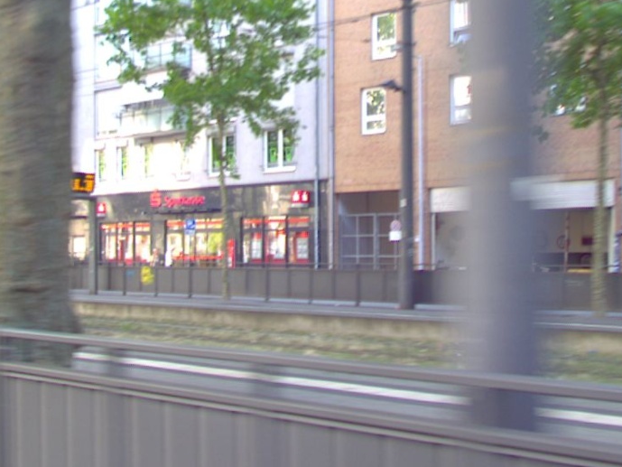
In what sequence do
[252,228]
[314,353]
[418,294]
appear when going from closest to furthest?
[314,353]
[418,294]
[252,228]

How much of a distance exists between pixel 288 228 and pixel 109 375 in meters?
29.0

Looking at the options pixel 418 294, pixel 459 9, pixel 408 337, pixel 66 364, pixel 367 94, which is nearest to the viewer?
pixel 459 9

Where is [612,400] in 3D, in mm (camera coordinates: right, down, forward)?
(3028, 1628, 9122)

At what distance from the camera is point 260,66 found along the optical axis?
21.7 metres

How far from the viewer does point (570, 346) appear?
13.9 m

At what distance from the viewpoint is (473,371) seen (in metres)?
11.6

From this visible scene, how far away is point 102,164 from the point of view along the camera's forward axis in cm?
4471

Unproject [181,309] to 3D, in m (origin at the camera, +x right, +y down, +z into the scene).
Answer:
(-2.85, 1.61, 19.57)

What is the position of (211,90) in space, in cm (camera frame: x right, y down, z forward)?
(-233, -323, 2101)

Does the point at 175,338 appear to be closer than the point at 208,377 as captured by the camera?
No

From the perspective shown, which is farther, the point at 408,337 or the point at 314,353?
the point at 408,337

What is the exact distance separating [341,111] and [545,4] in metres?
33.4

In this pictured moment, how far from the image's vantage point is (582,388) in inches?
396

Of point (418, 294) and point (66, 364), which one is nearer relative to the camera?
point (66, 364)

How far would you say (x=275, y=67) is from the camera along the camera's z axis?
934 inches

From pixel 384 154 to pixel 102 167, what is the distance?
54.8ft

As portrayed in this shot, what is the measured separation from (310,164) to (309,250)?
3.37 m

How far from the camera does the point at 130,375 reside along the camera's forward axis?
8630 millimetres

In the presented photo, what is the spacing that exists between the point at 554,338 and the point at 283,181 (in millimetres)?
23934

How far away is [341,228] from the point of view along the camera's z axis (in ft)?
118

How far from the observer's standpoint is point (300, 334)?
17.0 m

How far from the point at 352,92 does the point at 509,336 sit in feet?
71.6
